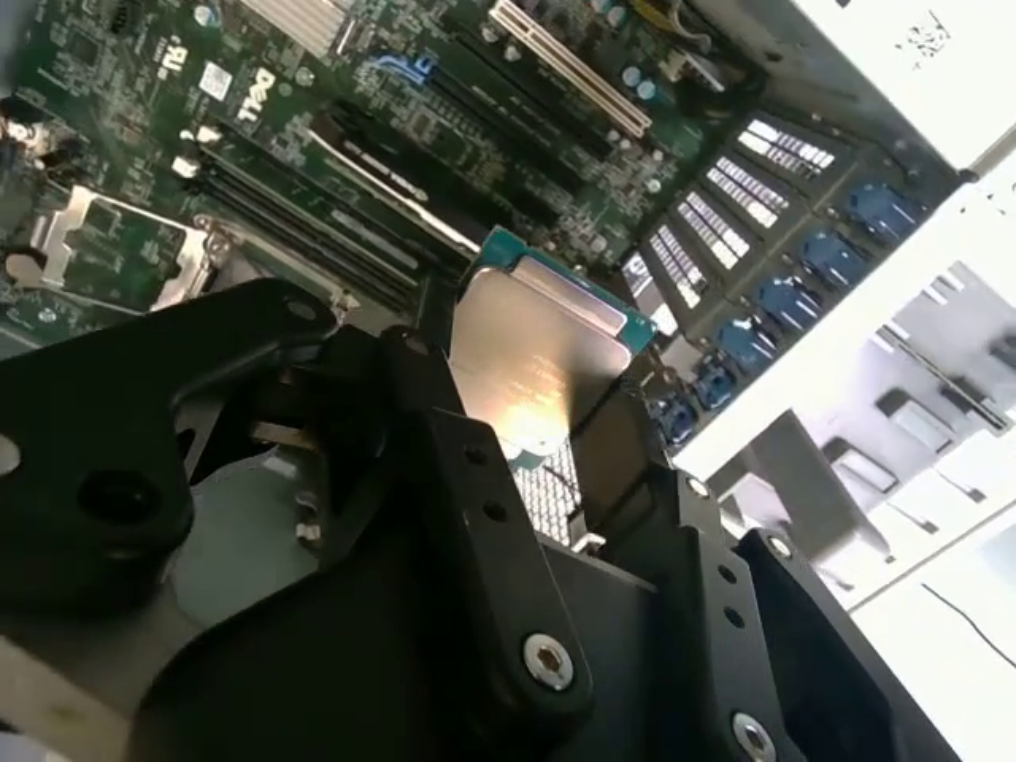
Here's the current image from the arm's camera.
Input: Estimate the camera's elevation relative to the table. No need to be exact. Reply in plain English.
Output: It's 32 centimeters up.
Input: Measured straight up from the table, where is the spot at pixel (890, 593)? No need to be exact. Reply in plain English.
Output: It's 0 centimeters up.
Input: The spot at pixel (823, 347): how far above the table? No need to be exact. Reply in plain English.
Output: It's 16 centimeters up.
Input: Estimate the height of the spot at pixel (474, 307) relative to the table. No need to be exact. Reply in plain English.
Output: It's 20 centimeters up.
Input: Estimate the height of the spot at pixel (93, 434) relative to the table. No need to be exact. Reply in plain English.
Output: It's 27 centimeters up.
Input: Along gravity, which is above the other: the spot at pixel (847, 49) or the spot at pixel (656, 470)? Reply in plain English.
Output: The spot at pixel (656, 470) is higher.
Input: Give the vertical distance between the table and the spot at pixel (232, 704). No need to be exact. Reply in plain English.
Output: It's 29 centimeters up.
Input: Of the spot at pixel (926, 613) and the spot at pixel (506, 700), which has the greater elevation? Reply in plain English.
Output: It's the spot at pixel (506, 700).
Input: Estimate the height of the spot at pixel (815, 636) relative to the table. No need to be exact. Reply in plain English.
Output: Its height is 26 centimeters.
